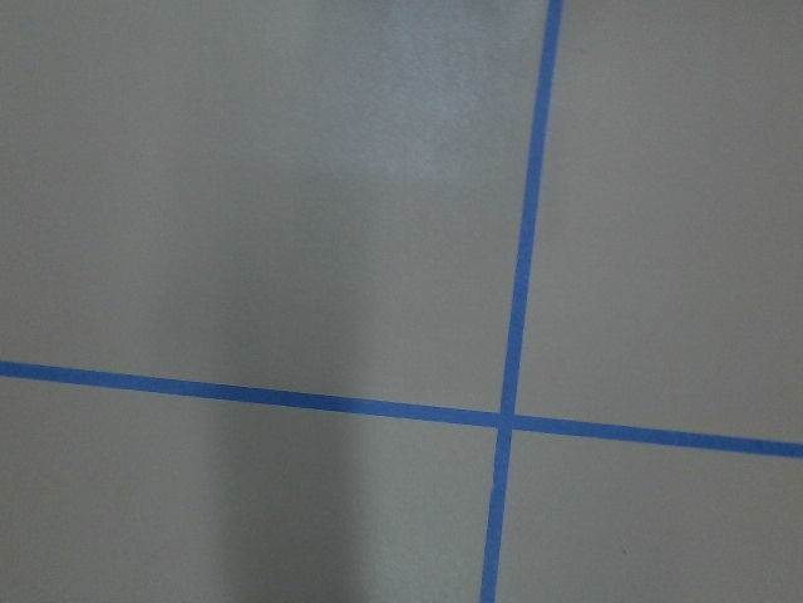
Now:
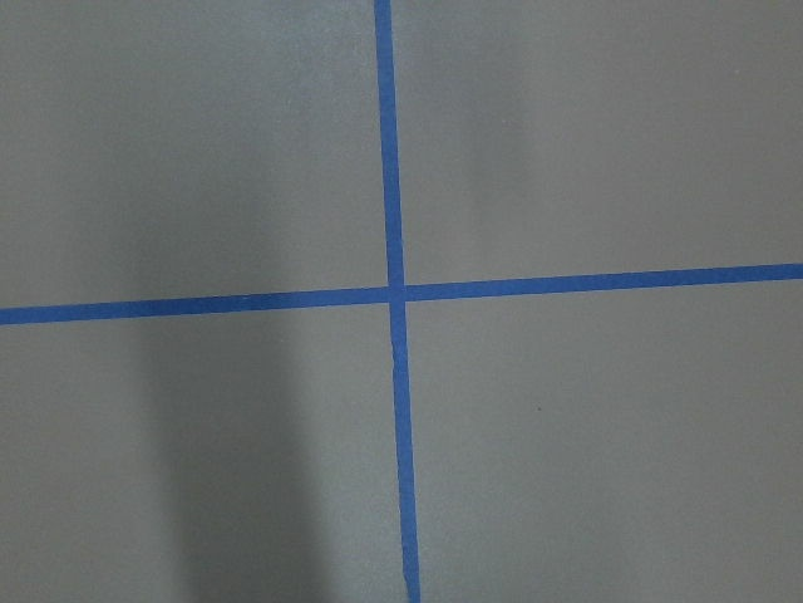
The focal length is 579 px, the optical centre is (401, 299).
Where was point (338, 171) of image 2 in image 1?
[470, 300]
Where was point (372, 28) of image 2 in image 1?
[520, 180]
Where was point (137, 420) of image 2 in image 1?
[247, 498]
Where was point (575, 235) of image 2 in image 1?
[679, 393]
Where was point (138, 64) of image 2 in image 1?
[310, 180]
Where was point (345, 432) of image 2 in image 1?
[437, 544]
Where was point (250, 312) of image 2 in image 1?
[369, 415]
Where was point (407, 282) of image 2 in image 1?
[517, 411]
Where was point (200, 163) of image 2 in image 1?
[348, 274]
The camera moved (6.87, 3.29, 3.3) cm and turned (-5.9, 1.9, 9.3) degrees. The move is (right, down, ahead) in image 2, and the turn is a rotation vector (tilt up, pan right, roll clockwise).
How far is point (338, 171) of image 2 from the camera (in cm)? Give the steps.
Match in image 1: (470, 300)
Lens distortion: small
Corrected for the turn = (470, 300) rotated by (5.9, -1.9, -9.3) degrees = (445, 231)
Disparity in x = 445 - 338 = 107 px
Pixels from centre = 445 - 401 = 44 px
Depth = (focal length · move right - pixels from centre · move ahead) / disparity = (579 · 6.87 - 44 · 3.3) / 107 = (3977.73 - 145.2) / 107 = 3832.53 / 107 = 35.8 cm
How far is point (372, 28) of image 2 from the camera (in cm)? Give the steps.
Match in image 1: (520, 180)
Lens distortion: small
Corrected for the turn = (520, 180) rotated by (5.9, -1.9, -9.3) degrees = (477, 101)
Disparity in x = 477 - 372 = 105 px
Pixels from centre = 477 - 401 = 76 px
Depth = (focal length · move right - pixels from centre · move ahead) / disparity = (579 · 6.87 - 76 · 3.3) / 105 = (3977.73 - 250.8) / 105 = 3726.93 / 105 = 35.5 cm
